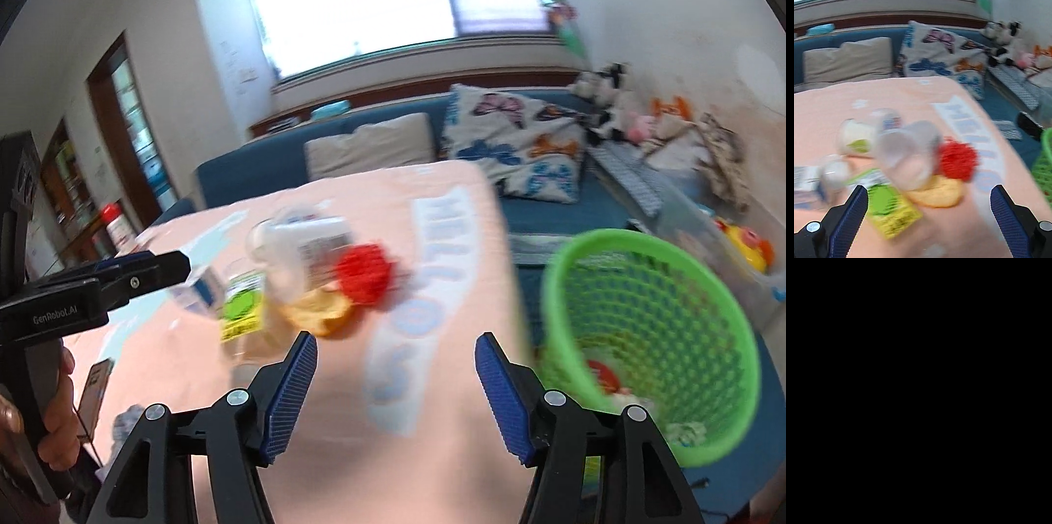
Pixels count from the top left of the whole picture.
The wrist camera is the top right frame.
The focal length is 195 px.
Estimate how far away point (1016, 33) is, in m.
1.08
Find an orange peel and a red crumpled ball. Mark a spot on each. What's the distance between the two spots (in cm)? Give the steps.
Orange peel: at (938, 194), depth: about 28.0 cm
Red crumpled ball: at (958, 161), depth: about 29.0 cm
Gap across the image: about 5.7 cm
Depth gap = 29.0 - 28.0 = 1.0 cm
Distance = sqrt(gap across the image^2 + depth gap^2) = sqrt(5.7^2 + 1.0^2) = 5.8 cm
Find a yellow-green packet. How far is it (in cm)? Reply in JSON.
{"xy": [891, 211], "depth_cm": 22.0}
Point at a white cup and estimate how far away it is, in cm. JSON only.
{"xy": [854, 136], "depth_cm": 30.3}
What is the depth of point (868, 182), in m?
0.25
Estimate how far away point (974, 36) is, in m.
1.26
